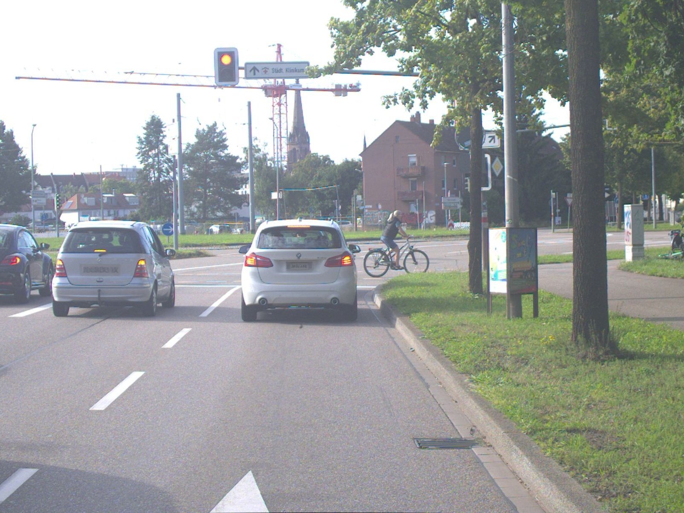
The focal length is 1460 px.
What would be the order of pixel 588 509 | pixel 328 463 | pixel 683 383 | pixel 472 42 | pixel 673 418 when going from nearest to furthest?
pixel 588 509
pixel 328 463
pixel 673 418
pixel 683 383
pixel 472 42

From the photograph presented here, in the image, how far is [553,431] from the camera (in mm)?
10000

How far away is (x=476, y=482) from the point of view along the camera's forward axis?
8.92 m

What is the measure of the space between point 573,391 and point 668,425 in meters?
1.99

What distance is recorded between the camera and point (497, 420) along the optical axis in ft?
35.1

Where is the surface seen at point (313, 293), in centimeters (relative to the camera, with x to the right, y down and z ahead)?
(-42, 54, 2184)

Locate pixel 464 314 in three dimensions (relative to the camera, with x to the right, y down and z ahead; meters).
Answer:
(1.75, 0.83, 21.01)

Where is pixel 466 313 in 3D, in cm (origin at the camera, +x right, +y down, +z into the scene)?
(179, 81, 2120)

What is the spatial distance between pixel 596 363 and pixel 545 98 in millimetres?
9682

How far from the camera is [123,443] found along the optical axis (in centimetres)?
1034

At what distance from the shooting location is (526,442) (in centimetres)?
953

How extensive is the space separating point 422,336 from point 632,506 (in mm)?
10814

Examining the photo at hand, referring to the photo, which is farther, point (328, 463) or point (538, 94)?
point (538, 94)

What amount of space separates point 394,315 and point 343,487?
15644mm

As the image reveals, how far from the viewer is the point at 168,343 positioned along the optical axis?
18.6 metres

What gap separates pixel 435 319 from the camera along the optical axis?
66.3 feet

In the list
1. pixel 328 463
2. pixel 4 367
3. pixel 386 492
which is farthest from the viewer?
pixel 4 367

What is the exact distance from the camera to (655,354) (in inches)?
575

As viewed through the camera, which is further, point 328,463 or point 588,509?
point 328,463

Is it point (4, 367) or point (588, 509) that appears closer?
point (588, 509)

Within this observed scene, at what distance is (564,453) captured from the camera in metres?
8.89

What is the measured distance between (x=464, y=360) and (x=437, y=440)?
4022 mm

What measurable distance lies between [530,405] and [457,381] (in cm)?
316
